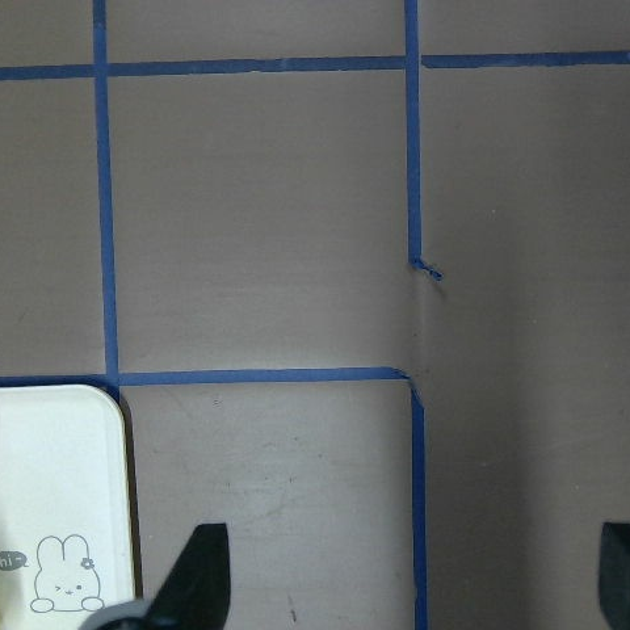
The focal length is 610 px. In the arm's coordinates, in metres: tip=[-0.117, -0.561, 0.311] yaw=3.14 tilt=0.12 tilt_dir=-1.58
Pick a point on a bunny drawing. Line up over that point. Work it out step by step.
Bunny drawing: at (68, 578)
Where the gripper would land: (393, 391)
Offset right in the picture: about -0.264 m
Offset up in the picture: about -0.145 m
Picture right, in the arm's axes = (cos(yaw), sin(yaw)) = (cos(3.14), sin(3.14)) = (-1.000, 0.002)
Picture up, in the arm's axes = (-sin(yaw), cos(yaw)) = (-0.002, -1.000)
Move = offset right * picture right + offset up * picture up = -0.264 * (-1.000, 0.002) + (-0.145) * (-0.002, -1.000) = (0.264, 0.144) m
Target = tip + move = (-0.117, -0.561) + (0.264, 0.144) = (0.147, -0.417) m
Length of the move = sqrt(0.264^2 + 0.144^2) = 0.301 m
Lined up before moving (within 0.02 m)? 0.301 >= 0.02, so no
